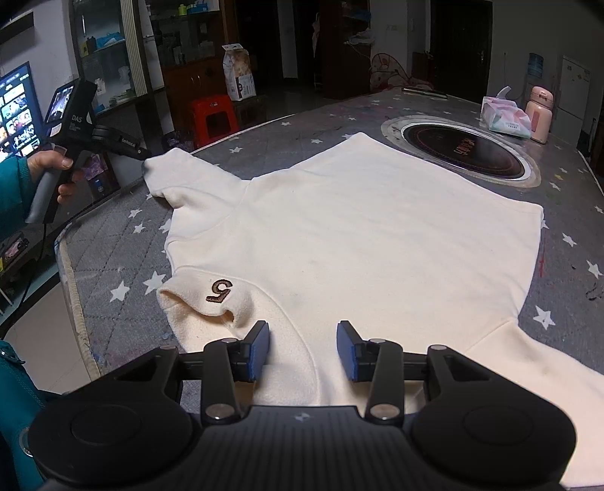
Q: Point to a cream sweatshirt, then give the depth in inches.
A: (359, 234), 9 inches
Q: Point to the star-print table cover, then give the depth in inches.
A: (113, 242), 10 inches
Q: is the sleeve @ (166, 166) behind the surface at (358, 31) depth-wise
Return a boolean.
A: false
